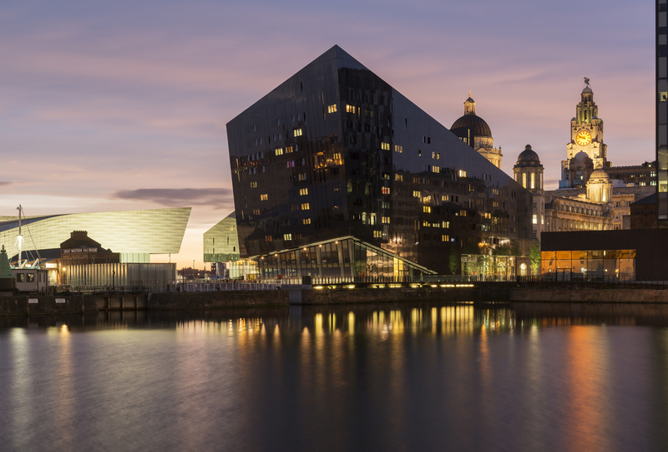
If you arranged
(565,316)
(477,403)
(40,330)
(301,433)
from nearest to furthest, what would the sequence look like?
(301,433) → (477,403) → (40,330) → (565,316)

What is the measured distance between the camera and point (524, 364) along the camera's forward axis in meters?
42.1

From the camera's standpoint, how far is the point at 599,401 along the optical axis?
31.6m

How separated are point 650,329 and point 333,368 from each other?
35680mm

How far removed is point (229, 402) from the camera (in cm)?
3200

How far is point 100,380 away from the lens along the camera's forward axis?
37.4 meters

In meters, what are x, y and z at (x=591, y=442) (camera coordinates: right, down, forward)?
(9.56, 8.02, 24.83)

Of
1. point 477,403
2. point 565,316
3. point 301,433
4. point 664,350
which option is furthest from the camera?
point 565,316

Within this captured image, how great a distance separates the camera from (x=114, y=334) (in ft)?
193

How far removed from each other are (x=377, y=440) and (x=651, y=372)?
22385 millimetres

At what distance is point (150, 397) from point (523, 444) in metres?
18.1

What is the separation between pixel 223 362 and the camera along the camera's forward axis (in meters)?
43.7

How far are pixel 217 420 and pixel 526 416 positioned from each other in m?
13.2

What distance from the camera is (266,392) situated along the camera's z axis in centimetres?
3416

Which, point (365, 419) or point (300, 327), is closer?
point (365, 419)

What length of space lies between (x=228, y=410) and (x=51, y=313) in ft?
171

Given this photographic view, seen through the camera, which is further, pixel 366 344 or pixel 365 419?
pixel 366 344

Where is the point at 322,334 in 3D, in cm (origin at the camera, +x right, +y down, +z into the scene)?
(-98, 946, 5831)

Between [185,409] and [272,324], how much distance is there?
36849 millimetres

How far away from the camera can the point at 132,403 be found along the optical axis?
104 feet

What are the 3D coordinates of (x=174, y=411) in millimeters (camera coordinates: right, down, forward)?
(-7197, 8343, 30125)

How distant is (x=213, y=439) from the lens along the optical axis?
25.5 meters

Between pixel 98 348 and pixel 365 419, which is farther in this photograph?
pixel 98 348
